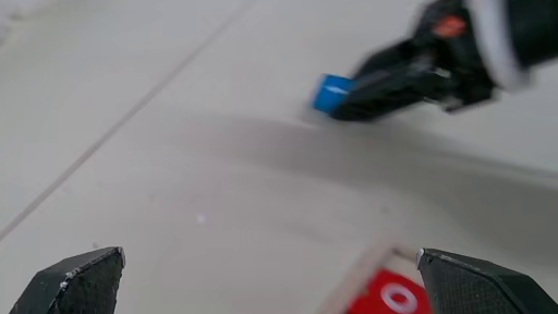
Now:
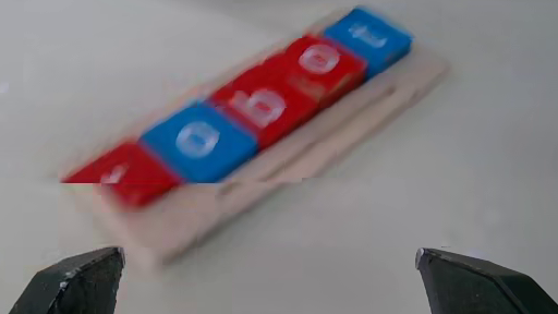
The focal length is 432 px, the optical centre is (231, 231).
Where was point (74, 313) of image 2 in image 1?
on the gripper
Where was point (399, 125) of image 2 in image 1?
out of view
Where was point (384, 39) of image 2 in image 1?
hidden
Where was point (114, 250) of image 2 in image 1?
on the gripper
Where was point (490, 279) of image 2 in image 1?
on the gripper
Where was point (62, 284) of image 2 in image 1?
on the gripper
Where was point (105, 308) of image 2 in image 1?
on the gripper
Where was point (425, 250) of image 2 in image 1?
on the gripper
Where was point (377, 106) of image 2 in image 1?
out of view
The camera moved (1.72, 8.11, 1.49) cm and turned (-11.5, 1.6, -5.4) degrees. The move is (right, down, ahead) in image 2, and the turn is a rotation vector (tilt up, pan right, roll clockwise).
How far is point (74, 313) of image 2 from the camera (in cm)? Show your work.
Same point in image 1: it moves with the camera, so can't triangulate
Depth ≈ 7.3 cm
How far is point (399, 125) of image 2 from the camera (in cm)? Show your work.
Same point in image 1: out of view, so can't triangulate
Depth ≈ 16.8 cm
